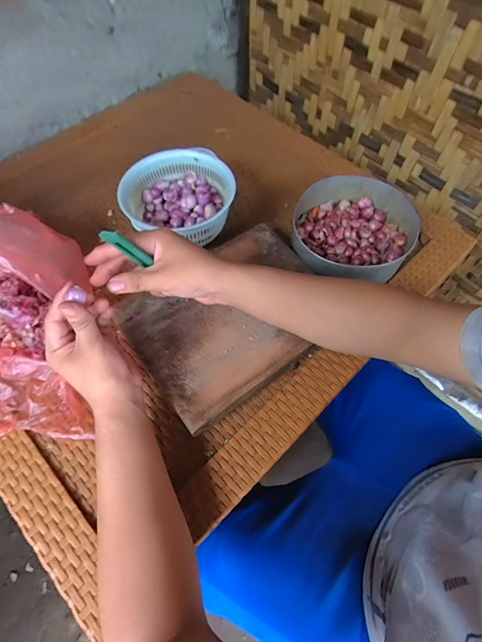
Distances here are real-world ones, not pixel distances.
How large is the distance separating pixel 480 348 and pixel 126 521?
0.391 m

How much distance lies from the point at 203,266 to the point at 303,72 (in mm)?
734

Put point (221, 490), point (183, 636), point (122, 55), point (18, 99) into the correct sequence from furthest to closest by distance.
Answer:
point (122, 55) > point (18, 99) > point (221, 490) > point (183, 636)

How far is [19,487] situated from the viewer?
0.407m

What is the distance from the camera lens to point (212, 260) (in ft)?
1.276

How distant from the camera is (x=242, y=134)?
772 millimetres

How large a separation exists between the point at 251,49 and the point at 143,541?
3.669 ft

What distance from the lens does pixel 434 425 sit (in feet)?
1.753

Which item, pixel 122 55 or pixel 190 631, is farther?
pixel 122 55

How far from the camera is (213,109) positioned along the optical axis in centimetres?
80.6

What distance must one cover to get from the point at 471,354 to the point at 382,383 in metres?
0.226

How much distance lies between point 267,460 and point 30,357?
35.8 centimetres

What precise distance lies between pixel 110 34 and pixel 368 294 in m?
0.821

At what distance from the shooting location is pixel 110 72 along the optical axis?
31.89 inches

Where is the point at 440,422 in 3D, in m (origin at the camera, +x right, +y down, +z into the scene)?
(0.334, 0.171, 0.535)

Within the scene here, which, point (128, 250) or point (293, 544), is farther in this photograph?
point (293, 544)

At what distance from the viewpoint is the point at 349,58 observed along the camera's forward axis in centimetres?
73.2

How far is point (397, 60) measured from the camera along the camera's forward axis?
0.671 m

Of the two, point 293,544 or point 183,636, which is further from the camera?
point 293,544

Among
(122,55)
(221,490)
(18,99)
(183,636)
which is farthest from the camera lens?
(122,55)

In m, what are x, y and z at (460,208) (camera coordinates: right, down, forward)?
(0.470, -0.239, 0.710)

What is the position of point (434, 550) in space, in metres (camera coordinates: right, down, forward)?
(0.179, 0.213, 0.288)

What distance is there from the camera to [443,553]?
0.283 m
